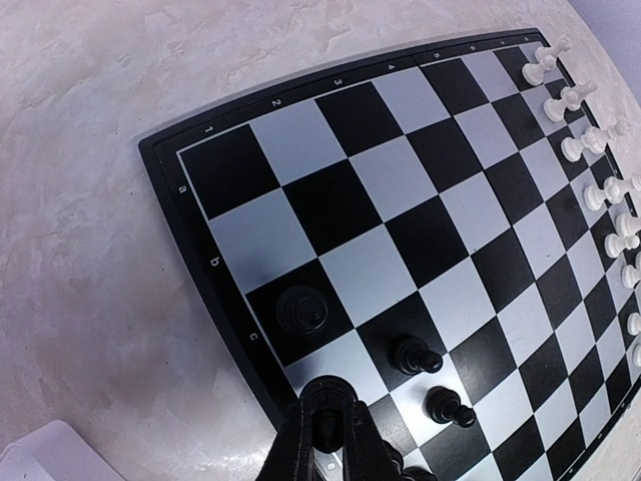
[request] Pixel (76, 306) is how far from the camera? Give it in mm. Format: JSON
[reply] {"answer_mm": 129}
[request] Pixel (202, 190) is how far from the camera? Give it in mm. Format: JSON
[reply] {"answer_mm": 133}
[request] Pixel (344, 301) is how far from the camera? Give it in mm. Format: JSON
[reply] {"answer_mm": 137}
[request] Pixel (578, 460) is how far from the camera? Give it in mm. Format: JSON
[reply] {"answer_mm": 151}
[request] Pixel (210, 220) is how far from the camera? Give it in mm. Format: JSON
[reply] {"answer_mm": 132}
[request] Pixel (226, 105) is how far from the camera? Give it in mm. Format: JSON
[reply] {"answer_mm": 142}
